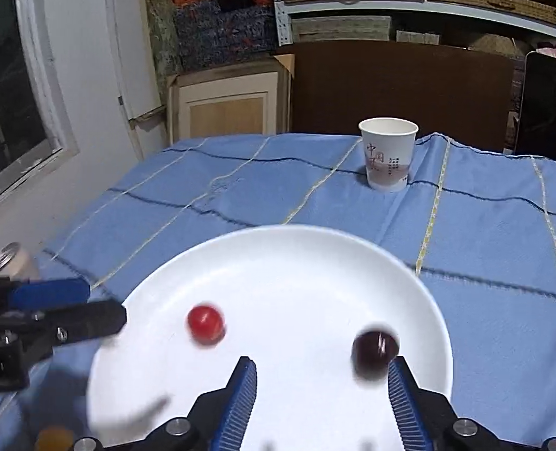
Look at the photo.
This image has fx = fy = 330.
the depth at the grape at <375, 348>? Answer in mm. 191 millimetres
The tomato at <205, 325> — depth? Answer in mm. 233 millimetres
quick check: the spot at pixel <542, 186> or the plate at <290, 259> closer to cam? the plate at <290, 259>
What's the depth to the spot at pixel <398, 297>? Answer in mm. 230 millimetres
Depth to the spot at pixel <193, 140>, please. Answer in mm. 693 millimetres
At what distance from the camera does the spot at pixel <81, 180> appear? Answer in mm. 1266 millimetres
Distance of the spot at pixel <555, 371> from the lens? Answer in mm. 161 millimetres
